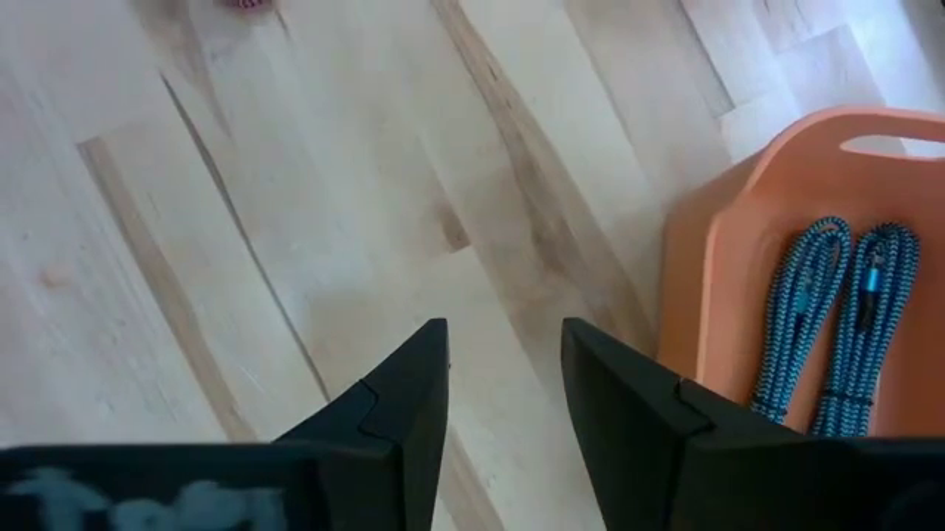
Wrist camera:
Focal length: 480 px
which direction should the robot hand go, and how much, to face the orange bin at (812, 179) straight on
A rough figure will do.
14 centimeters to the right, 2 centimeters up.
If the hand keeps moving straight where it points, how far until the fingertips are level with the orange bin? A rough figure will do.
11 centimeters.
